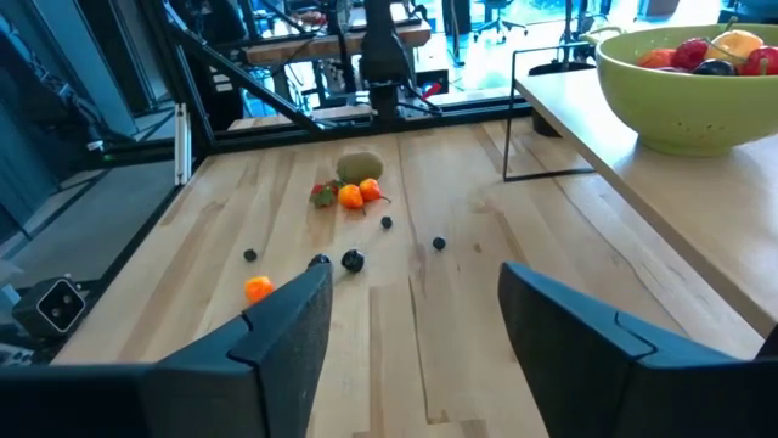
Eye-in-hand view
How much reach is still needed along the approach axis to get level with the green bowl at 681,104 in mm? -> Roughly 161 millimetres.
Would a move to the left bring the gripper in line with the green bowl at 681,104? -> No
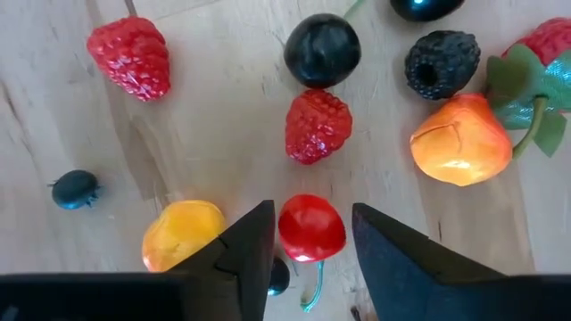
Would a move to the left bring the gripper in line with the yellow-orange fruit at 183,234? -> Yes
